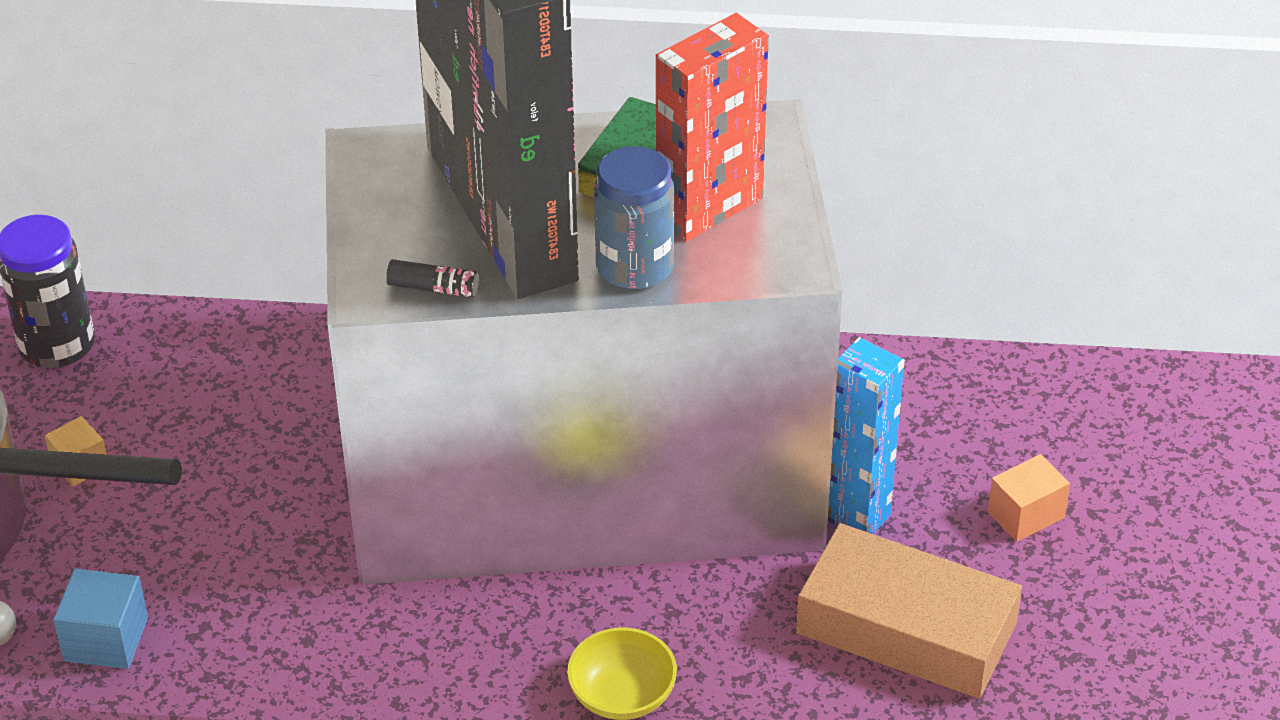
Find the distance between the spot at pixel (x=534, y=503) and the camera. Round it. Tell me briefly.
Looks like 223 cm.
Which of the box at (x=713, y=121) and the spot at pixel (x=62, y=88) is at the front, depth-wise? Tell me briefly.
Should be the box at (x=713, y=121).
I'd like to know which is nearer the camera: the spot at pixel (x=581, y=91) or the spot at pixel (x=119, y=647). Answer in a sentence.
That would be the spot at pixel (x=119, y=647).
